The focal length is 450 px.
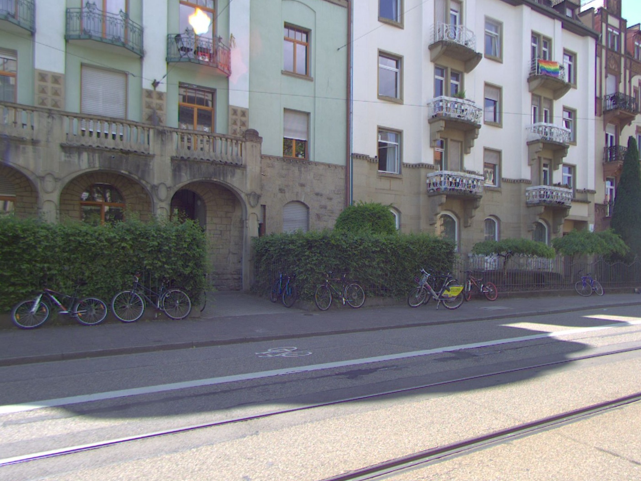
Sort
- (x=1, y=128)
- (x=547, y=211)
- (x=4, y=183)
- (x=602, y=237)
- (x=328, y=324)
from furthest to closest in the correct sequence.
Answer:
(x=547, y=211) → (x=602, y=237) → (x=4, y=183) → (x=1, y=128) → (x=328, y=324)

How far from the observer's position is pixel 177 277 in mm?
10394

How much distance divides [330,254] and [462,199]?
13136 millimetres

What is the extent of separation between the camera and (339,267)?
12778 millimetres

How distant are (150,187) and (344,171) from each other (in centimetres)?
894

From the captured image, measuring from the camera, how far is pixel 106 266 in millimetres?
9617

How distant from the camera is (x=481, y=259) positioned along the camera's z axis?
991 inches

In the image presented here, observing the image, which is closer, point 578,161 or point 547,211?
point 547,211

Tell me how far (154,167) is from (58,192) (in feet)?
10.1

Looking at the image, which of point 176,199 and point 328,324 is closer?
point 328,324

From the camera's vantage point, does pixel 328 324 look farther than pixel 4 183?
No

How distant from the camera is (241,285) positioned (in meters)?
15.5

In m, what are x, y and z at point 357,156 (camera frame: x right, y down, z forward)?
(1.63, -3.59, 20.34)

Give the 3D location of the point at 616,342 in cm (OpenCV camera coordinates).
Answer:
(521, 173, 803)

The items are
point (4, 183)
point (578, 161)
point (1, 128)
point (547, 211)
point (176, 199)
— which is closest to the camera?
point (1, 128)

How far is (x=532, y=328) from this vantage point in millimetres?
9557

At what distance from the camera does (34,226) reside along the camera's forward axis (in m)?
9.04

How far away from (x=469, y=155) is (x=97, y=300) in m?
20.1

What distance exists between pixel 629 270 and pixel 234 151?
1999cm

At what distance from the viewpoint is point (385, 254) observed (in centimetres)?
1355

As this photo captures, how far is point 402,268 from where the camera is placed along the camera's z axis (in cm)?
1396

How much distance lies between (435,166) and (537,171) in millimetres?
7710

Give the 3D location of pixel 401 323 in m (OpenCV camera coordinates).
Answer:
(1.86, 1.84, 10.40)
